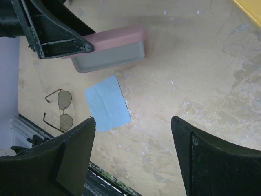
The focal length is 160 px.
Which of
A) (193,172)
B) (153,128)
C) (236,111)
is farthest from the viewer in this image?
(153,128)

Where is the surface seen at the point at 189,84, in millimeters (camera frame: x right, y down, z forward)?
(123, -35, 348)

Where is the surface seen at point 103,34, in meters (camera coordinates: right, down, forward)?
(-0.053, -0.115, 0.282)

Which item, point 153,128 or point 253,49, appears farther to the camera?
point 153,128

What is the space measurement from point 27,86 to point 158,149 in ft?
2.001

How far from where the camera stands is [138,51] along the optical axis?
12.54 inches

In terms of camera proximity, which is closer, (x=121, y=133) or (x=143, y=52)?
(x=143, y=52)

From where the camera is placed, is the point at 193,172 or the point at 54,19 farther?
the point at 54,19

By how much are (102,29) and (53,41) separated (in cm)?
22.6

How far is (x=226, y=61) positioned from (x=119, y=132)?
1.033ft

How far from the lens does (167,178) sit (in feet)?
1.317

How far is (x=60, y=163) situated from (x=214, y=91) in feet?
1.051

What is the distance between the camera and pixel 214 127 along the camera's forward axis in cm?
33.3

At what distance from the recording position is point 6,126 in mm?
760

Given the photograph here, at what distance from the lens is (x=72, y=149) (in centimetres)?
10.0

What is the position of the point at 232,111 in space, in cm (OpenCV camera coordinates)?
(19.6, 2.3, 31.4)

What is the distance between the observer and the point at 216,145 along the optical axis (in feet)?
0.247

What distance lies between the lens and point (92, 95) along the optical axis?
494 mm

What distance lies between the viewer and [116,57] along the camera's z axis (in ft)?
1.050

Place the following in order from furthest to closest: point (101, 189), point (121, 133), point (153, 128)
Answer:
point (101, 189) > point (121, 133) > point (153, 128)

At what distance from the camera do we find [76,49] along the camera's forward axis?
0.872ft

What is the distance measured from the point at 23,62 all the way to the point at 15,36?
19.17 inches

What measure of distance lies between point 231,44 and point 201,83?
0.296 ft
